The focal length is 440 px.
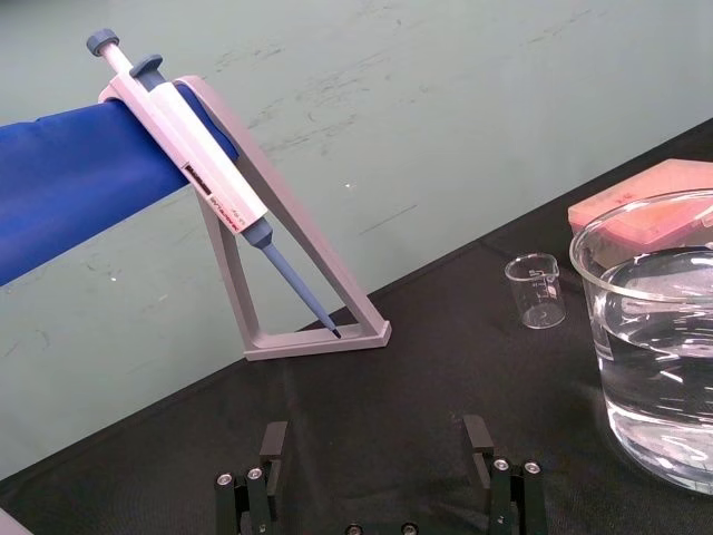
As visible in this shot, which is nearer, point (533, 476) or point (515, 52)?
point (533, 476)

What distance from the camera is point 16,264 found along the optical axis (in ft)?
0.796

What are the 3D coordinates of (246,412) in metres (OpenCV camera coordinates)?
(-0.100, 0.128, 0.389)

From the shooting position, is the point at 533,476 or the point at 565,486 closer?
the point at 533,476

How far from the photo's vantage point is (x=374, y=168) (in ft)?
2.378

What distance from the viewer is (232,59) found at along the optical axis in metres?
0.581

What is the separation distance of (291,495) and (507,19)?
0.727 meters

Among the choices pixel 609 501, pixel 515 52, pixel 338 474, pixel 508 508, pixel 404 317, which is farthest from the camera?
pixel 515 52

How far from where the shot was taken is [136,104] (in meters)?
0.261

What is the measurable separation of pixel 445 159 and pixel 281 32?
33.1 cm

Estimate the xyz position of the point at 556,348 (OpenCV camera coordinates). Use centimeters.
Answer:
(14.0, 5.7, 31.3)

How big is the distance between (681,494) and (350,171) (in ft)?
1.938

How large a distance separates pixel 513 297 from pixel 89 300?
0.610 m

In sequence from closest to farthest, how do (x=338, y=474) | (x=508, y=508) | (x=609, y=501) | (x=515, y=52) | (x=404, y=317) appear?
(x=508, y=508)
(x=609, y=501)
(x=338, y=474)
(x=404, y=317)
(x=515, y=52)

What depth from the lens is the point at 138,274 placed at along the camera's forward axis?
667mm

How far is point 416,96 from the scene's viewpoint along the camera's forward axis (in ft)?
2.278

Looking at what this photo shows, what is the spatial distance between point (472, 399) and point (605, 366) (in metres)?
0.107

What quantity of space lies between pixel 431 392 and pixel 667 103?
0.879m

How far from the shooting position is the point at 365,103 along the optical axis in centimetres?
67.1

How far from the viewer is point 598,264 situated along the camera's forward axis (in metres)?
0.214

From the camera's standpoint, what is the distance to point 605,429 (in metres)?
0.256

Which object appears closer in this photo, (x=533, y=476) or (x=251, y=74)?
(x=533, y=476)

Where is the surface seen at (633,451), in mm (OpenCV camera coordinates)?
(146, 99, 234)
